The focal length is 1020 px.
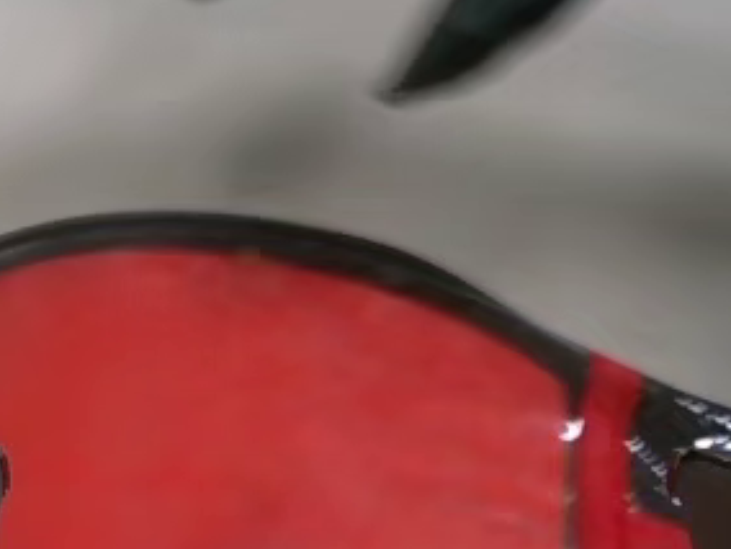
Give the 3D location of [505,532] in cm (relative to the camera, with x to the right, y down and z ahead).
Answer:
(2.9, 5.4, 21.1)

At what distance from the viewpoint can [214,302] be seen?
0.802 ft

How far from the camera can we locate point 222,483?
0.663 feet

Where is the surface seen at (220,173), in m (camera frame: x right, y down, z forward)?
(-0.042, -0.028, 0.295)

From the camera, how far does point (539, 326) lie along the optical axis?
0.264 metres

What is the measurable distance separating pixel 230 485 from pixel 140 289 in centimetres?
6.1

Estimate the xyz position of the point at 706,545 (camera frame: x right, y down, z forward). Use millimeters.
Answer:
(33, 26, 99)

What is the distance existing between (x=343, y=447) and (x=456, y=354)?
0.045m

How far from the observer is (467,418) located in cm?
23.5

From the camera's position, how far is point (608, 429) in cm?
24.3

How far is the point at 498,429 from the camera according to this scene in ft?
0.772

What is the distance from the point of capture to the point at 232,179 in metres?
0.294

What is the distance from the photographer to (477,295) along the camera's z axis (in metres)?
0.267

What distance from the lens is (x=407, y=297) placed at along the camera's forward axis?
26.2cm
